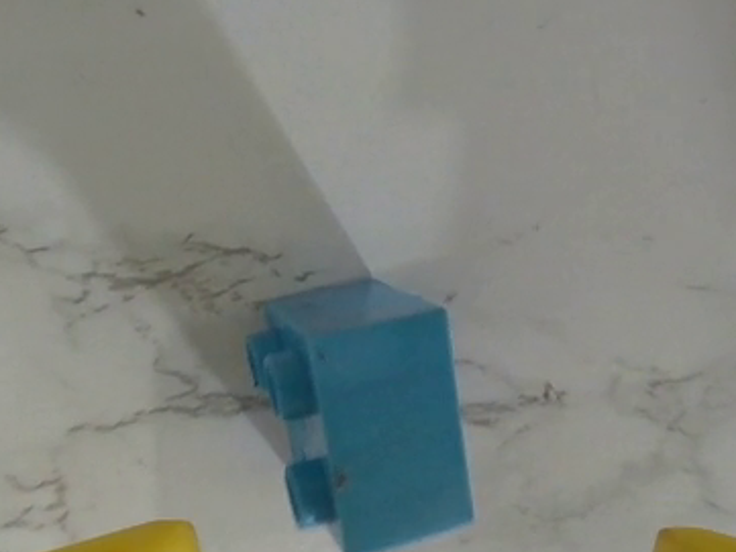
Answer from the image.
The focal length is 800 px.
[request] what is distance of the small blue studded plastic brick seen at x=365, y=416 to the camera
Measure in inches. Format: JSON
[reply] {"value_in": 4.1}
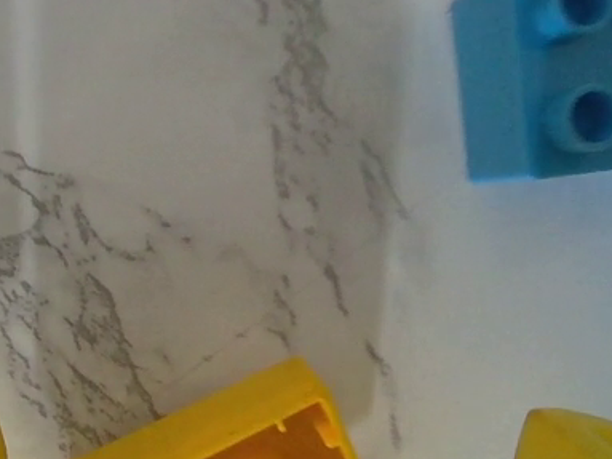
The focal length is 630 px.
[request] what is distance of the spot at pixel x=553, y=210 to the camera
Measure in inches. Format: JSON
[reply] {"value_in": 4.6}
